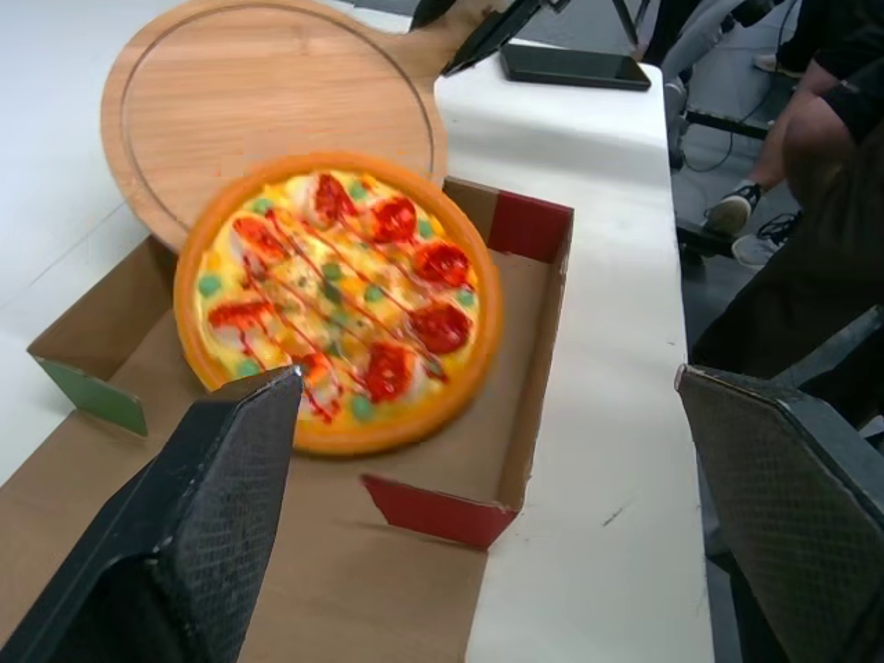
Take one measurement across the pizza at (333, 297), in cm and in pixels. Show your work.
True size ~ 14.7 cm
Opposite edges: (233, 208), (445, 396)
Size in the image = sqrt((445 - 233)**2 + (396 - 208)**2) = 283 px
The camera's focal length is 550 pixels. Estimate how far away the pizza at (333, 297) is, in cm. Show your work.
Depth = focal length * true size / size in the image = 550 * 14.7 / 283 = 28.6 cm
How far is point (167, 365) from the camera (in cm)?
28.2
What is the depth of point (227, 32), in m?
0.323
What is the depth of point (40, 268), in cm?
31.5
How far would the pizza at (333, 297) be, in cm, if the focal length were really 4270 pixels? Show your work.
Depth = focal length * true size / size in the image = 4270 * 14.7 / 283 = 221.8 cm
